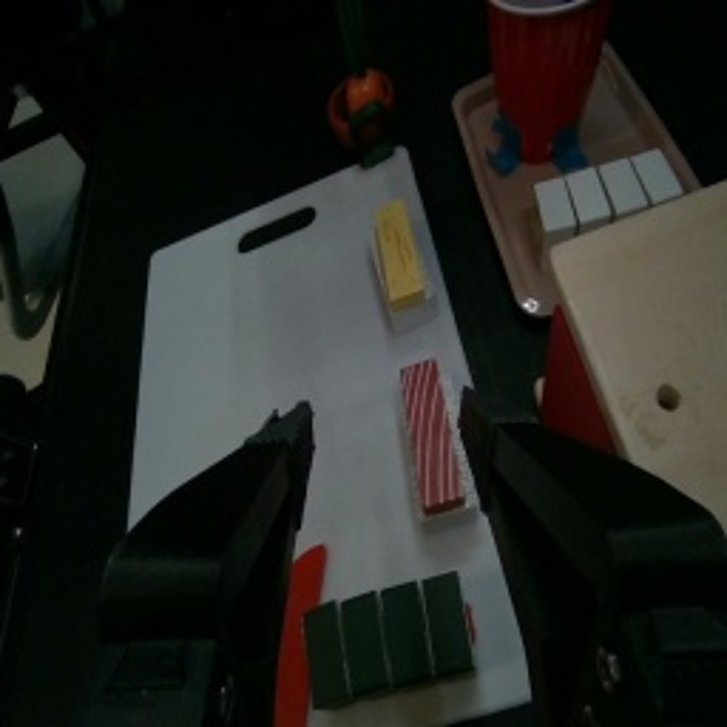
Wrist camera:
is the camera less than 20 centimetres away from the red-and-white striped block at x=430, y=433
no
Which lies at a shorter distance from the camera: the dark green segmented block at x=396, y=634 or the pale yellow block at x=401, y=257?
the dark green segmented block
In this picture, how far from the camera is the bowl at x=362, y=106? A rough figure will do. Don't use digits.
forty-one centimetres
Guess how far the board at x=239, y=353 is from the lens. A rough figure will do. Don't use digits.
thirty-eight centimetres
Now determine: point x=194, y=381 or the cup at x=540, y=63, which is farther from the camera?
point x=194, y=381
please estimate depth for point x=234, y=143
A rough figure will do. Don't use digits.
fifty-two centimetres
